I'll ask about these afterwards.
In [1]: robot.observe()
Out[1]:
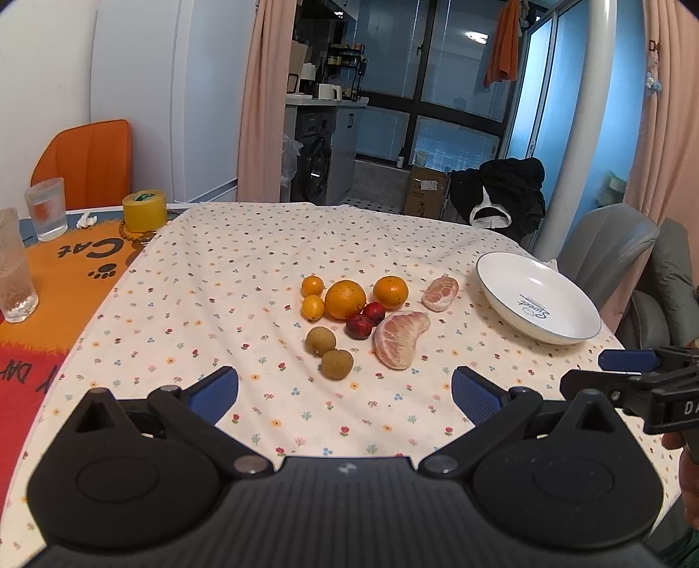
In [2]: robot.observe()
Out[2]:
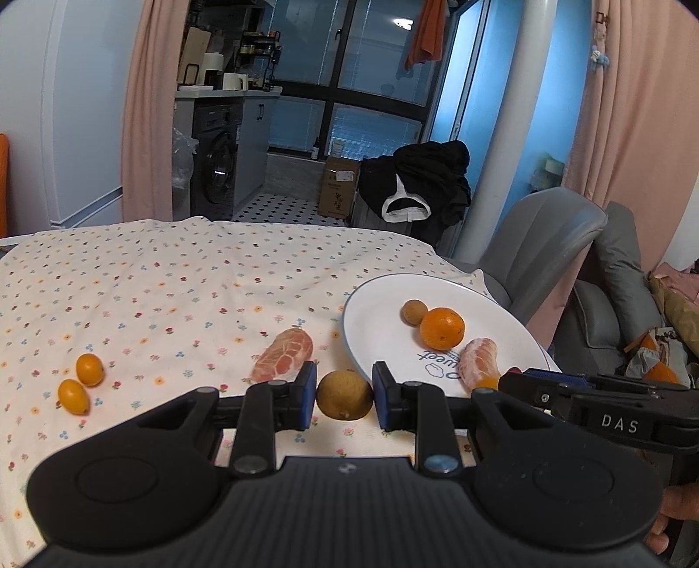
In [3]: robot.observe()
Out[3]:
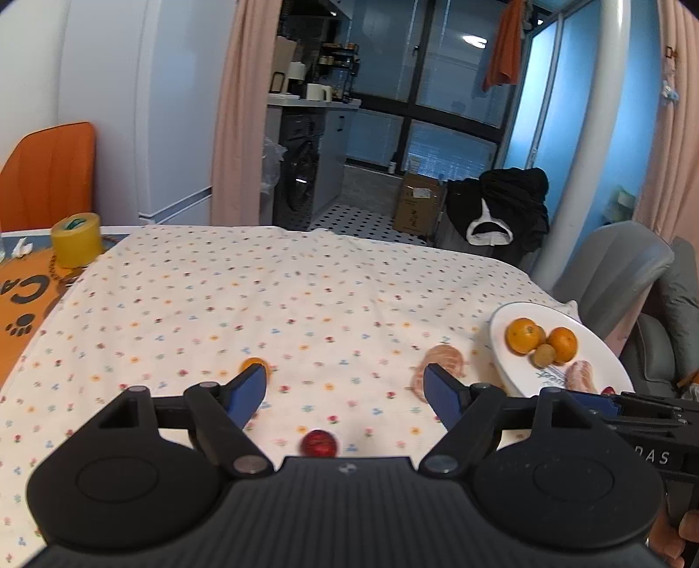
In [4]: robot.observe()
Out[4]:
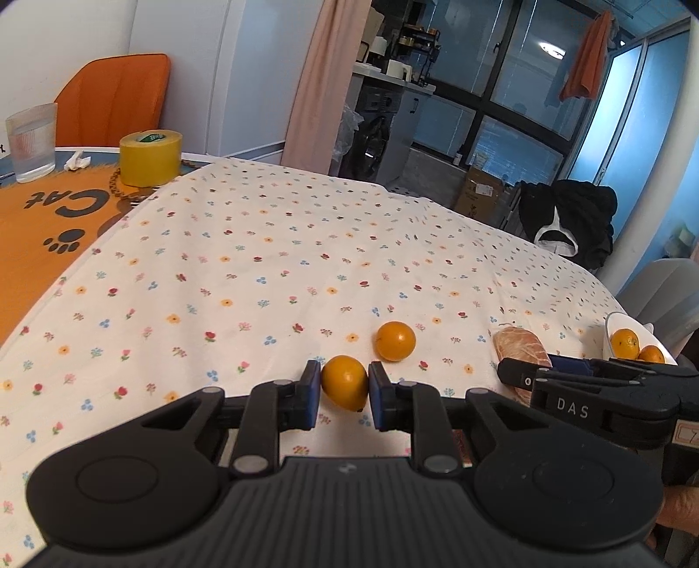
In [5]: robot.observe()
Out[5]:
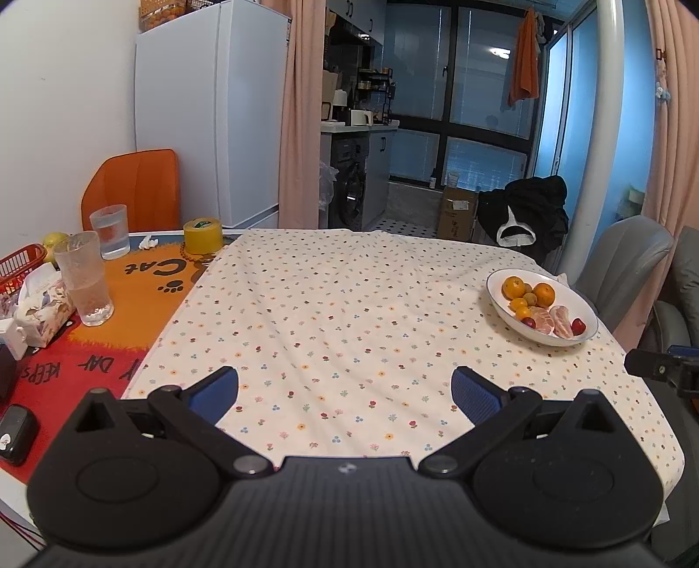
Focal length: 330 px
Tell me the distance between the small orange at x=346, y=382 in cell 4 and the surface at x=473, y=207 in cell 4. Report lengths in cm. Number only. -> 243.2
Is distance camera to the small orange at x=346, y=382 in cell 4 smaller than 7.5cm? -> No.
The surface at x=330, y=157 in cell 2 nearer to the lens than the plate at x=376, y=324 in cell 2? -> No.
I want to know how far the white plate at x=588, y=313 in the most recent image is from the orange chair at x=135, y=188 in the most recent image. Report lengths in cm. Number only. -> 138.6
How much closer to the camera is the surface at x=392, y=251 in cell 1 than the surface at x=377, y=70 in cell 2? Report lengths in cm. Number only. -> 171.4
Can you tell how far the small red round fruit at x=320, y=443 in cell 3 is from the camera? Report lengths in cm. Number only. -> 19.9
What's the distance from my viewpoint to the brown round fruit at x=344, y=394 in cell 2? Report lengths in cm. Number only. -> 13.5
